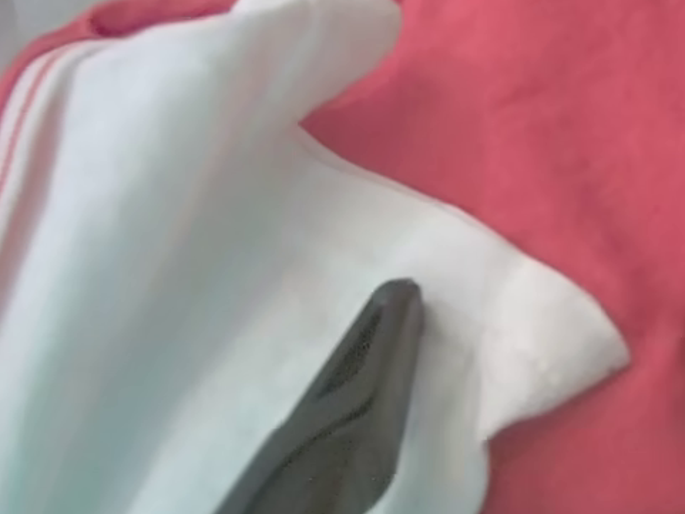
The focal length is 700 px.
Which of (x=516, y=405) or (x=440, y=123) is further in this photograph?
(x=440, y=123)

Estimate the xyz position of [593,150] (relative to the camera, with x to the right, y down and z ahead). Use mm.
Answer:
(39, -17, 105)

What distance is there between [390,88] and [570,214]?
1.69 inches

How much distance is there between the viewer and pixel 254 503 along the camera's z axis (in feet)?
0.24

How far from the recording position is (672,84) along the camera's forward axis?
107 mm

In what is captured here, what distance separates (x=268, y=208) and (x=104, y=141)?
0.078 feet

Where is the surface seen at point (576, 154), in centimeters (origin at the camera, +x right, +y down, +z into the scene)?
(3.6, -1.6, 10.5)

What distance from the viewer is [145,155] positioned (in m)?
0.10

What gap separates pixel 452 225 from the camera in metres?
0.11

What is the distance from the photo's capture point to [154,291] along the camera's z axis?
0.11 meters

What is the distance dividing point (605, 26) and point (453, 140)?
0.04m

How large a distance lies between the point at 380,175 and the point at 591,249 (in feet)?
0.13

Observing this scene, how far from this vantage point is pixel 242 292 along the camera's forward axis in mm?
112

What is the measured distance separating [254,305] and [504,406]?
4.1 centimetres

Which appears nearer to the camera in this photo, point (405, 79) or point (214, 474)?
point (214, 474)

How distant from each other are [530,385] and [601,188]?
0.109ft

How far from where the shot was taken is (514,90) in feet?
0.38

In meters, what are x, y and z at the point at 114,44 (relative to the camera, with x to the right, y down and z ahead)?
(-0.032, -0.032, 0.116)

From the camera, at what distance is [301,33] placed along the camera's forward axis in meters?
0.11

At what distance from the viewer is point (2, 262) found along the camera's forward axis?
107 mm
